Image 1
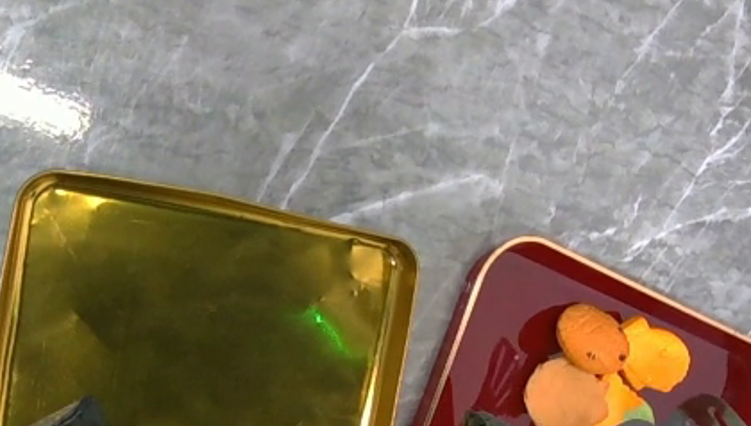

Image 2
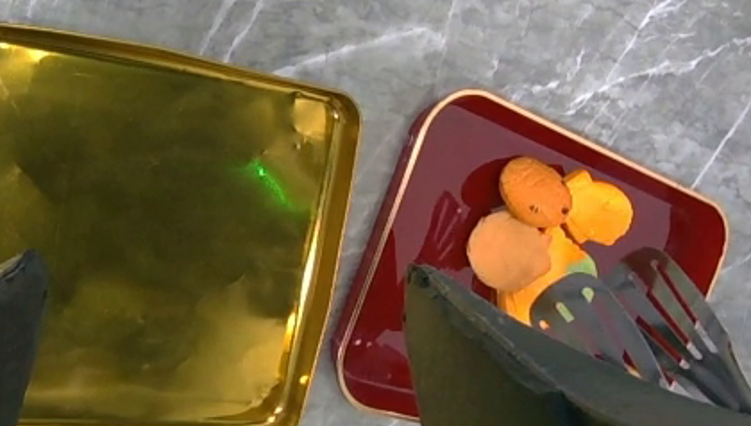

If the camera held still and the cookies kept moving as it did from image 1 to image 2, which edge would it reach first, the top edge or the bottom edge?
The top edge.
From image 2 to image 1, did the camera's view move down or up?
Up.
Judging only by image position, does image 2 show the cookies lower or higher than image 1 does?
Higher.
